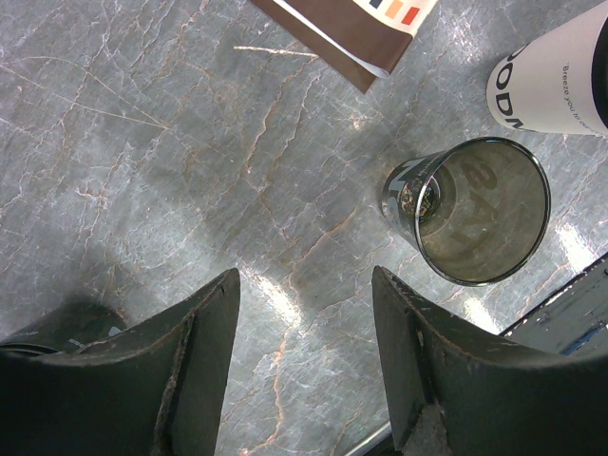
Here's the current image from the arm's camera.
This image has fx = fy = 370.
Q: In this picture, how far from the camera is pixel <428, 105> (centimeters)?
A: 29.5
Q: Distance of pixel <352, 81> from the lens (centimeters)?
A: 28.0
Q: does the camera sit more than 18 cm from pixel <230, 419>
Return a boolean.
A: true
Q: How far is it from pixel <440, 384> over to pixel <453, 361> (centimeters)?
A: 0.9
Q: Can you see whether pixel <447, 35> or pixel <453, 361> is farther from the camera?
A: pixel <447, 35>
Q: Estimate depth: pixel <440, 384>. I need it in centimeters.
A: 7.3
